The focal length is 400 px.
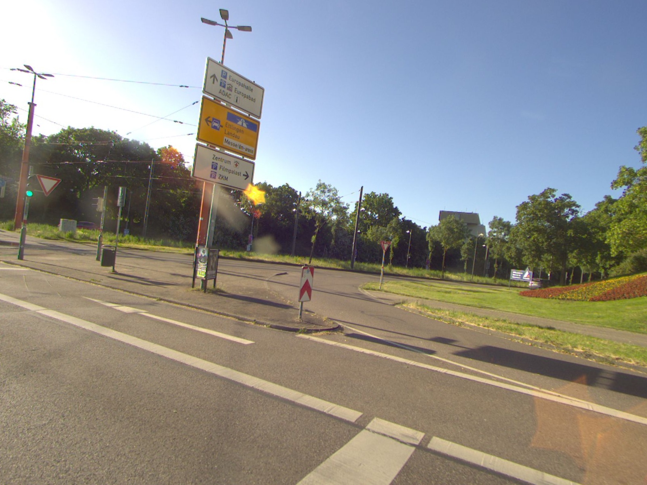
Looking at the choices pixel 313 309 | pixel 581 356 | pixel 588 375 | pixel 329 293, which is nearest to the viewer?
pixel 588 375

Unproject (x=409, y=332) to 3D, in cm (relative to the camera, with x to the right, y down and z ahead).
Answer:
(210, 214, 987)

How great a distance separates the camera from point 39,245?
2384cm

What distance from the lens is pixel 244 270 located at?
80.2 feet

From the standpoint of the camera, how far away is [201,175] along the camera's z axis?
11093 mm

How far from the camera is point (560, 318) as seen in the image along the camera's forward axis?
19036 mm

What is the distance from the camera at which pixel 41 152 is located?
48.3 metres

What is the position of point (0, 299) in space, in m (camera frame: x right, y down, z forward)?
(-6.22, 1.06, 7.47)

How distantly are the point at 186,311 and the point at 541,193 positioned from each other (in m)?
34.0

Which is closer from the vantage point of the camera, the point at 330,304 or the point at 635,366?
the point at 635,366

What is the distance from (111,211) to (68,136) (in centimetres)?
1250

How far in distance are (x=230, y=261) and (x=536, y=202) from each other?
89.2 ft

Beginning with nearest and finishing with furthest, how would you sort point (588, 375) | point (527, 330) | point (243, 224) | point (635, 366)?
point (588, 375)
point (635, 366)
point (527, 330)
point (243, 224)

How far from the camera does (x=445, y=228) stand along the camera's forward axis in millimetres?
48142

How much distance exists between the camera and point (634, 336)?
15.6 meters

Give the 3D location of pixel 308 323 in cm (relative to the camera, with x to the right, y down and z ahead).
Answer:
(-34, 174, 880)

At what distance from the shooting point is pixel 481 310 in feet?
64.1

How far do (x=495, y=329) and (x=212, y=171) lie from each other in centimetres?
928

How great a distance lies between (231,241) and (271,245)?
7227 millimetres

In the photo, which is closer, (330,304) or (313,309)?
(313,309)

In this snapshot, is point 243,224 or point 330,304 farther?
point 243,224

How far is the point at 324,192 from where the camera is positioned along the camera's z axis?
38270mm

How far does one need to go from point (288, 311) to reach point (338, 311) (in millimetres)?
2296
